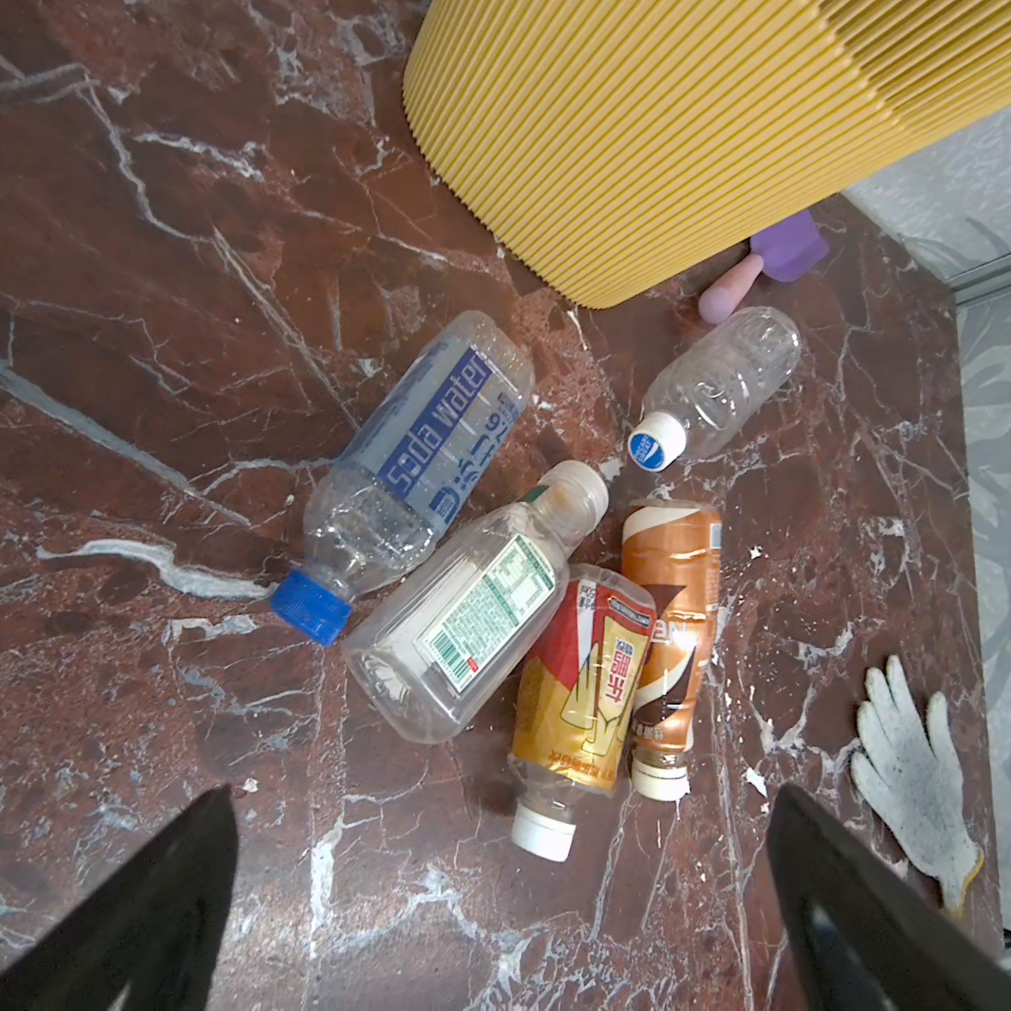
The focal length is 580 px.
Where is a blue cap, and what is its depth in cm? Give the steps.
Location: (301, 601)
Opposite edges: (278, 586), (343, 629)
Size in pixels = sqrt((343 - 278)**2 + (629 - 586)**2) = 78 px
Actual size ~ 3.2 cm
Depth = focal length * actual size / size in pixels = 580 * 3.2 / 78 = 23.8 cm
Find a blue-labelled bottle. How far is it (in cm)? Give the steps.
Location: (398, 483)
Opposite edges: (294, 626), (506, 336)
Size in pixels = sqrt((506 - 294)**2 + (626 - 336)**2) = 359 px
Actual size ~ 15.8 cm
Depth = focal length * actual size / size in pixels = 580 * 15.8 / 359 = 25.5 cm
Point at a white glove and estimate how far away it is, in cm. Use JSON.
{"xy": [908, 769], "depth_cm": 52.3}
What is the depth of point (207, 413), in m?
0.266
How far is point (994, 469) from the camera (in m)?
0.729
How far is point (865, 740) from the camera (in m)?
0.496
